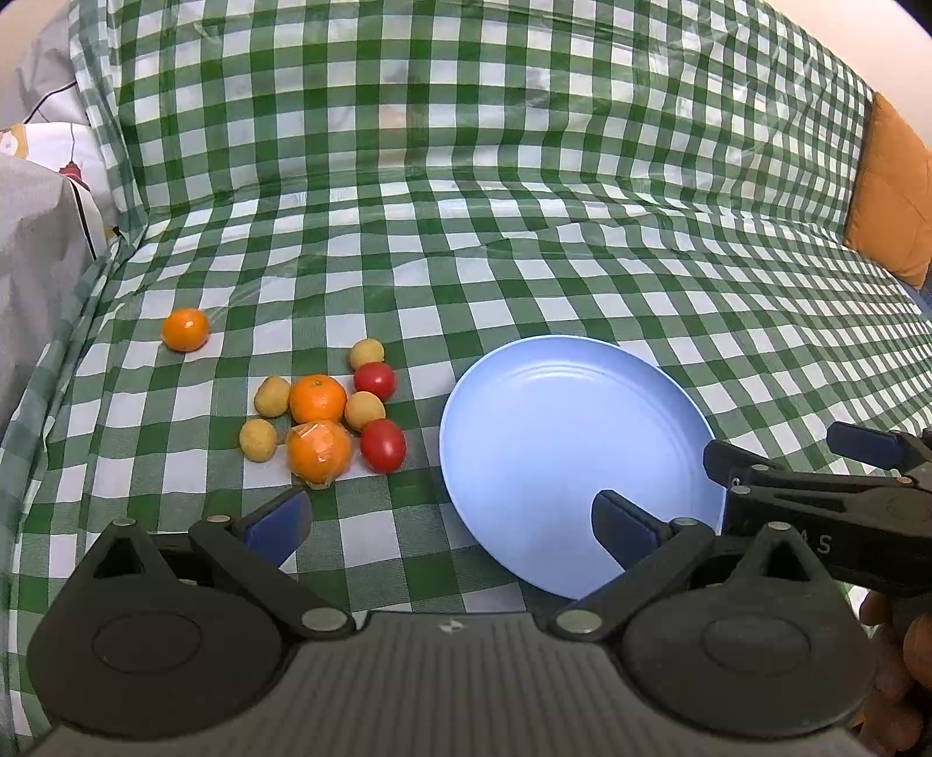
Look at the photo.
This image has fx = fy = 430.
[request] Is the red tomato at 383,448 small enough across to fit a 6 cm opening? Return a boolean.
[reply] true
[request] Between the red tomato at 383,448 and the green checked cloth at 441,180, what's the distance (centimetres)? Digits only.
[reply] 38.0
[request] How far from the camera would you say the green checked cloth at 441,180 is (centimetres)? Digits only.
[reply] 49.3
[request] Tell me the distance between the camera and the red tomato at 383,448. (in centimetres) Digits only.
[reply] 25.1
